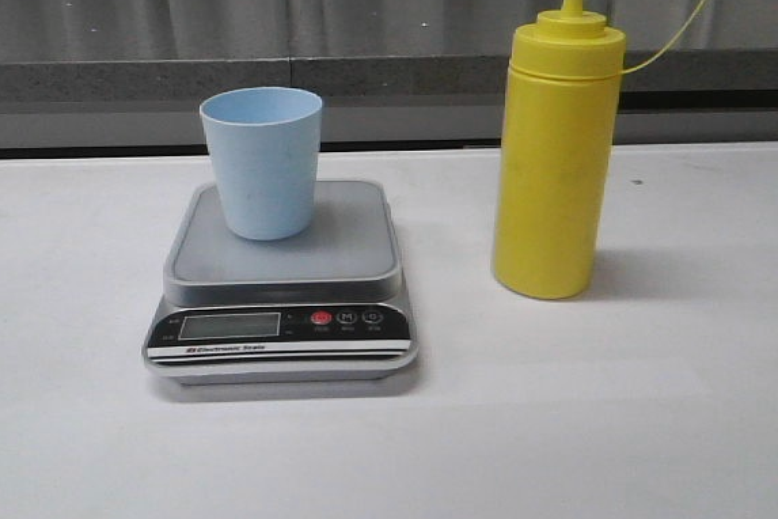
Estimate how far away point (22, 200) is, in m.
0.583
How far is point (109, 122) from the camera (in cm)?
66.4
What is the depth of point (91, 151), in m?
0.673
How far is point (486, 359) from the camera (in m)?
0.375
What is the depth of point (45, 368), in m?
0.373
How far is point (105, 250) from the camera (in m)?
0.497
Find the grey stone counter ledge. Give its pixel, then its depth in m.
(680, 36), 1.227 m
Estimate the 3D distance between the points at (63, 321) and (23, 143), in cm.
32.7
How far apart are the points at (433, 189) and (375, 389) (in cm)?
26.8
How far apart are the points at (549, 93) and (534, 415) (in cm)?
17.4
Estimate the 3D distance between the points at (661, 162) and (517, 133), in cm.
31.9
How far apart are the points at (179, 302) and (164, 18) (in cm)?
98.6
